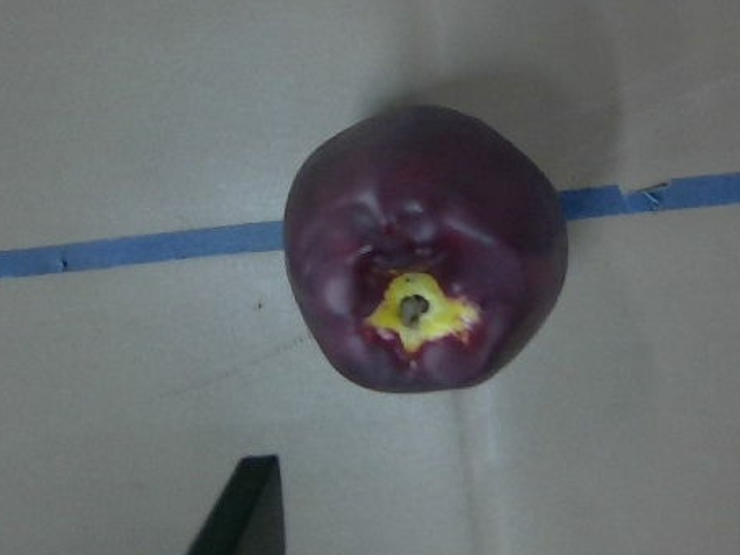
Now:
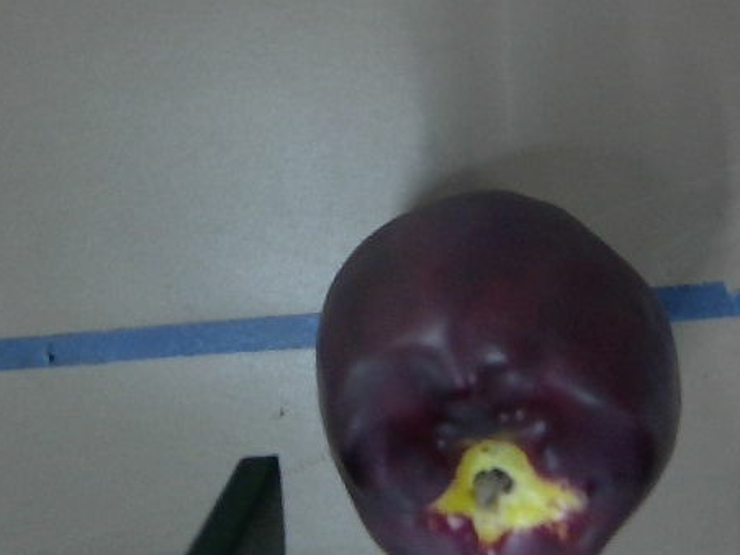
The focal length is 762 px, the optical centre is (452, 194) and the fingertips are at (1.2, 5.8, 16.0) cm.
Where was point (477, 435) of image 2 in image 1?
[400, 266]
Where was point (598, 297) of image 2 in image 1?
[495, 172]
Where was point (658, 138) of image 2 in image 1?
[562, 67]
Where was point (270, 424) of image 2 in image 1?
[251, 315]
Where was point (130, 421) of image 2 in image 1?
[132, 317]
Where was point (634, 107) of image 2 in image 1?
[542, 42]
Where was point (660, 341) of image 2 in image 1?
[547, 212]
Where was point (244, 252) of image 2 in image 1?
[226, 169]
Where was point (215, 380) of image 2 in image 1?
[204, 279]
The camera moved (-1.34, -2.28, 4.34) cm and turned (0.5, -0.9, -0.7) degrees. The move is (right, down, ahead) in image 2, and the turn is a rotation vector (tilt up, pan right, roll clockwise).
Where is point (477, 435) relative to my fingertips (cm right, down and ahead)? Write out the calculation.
In image 1: (400, 266)
Lens distortion: small
Corrected for the turn = (400, 266) rotated by (-0.5, 0.9, 0.7) degrees = (411, 272)
Parallax in y = 272 - 435 = -163 px
Pixels from centre = 272 - 194 = 78 px
Depth = (focal length * move down - pixels from centre * move ahead) / parallax = (762 * (-2.28) - 78 * 4.34) / (-163) = (-1737.36 - 338.52) / (-163) = -2075.88 / (-163) = 12.7 cm
Right of the camera = (x - centre x) * depth / focal length = (477 - 452) * 12.7 / 762 = 0.4 cm
Down from the camera = (y - centre y) * depth / focal length = (435 - 194) * 12.7 / 762 = 4.0 cm
From the fingertips = (right, down, depth) - fingertips = (0.4, 4.0, 12.7) - (1.2, 5.8, 16.0) = (-0.8, -1.8, -3.3) cm
Would the fingertips close on that exact spot? no
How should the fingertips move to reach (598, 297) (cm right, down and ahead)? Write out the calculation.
In image 1: (495, 172)
Lens distortion: small
Corrected for the turn = (495, 172) rotated by (-0.5, 0.9, 0.7) degrees = (507, 179)
Parallax in y = 179 - 297 = -118 px
Pixels from centre = 179 - 194 = -15 px
Depth = (focal length * move down - pixels from centre * move ahead) / parallax = (762 * (-2.28) - (-15) * 4.34) / (-118) = (-1737.36 - (-65.1)) / (-118) = -1672.26 / (-118) = 14.2 cm
Right of the camera = (x - centre x) * depth / focal length = (598 - 452) * 14.2 / 762 = 2.7 cm
Down from the camera = (y - centre y) * depth / focal length = (297 - 194) * 14.2 / 762 = 1.9 cm
From the fingertips = (right, down, depth) - fingertips = (2.7, 1.9, 14.2) - (1.2, 5.8, 16.0) = (1.5, -3.9, -1.8) cm
Would the fingertips close on that exact spot? no
